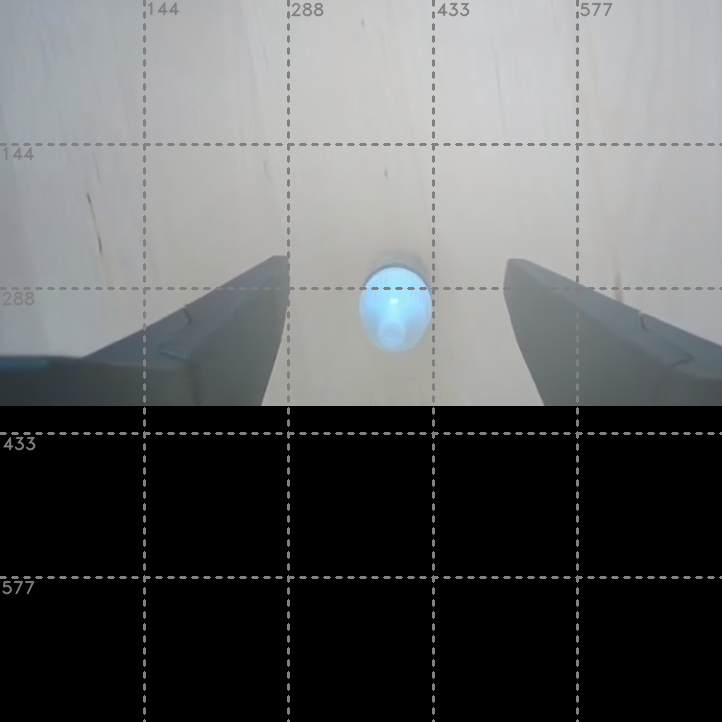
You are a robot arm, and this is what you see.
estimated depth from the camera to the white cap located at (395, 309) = 94 millimetres
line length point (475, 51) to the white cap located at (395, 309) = 81 millimetres
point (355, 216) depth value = 134 millimetres
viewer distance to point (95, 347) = 147 millimetres
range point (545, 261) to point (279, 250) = 82 millimetres
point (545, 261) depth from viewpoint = 128 millimetres
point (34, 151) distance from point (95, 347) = 72 millimetres
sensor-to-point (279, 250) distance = 137 millimetres
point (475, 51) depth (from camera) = 127 millimetres
